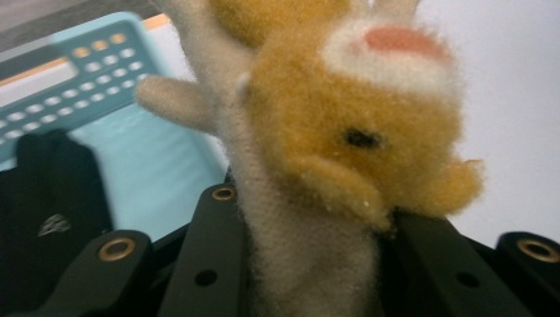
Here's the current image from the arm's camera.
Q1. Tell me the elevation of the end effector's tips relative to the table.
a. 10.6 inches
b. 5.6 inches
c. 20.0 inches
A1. b.

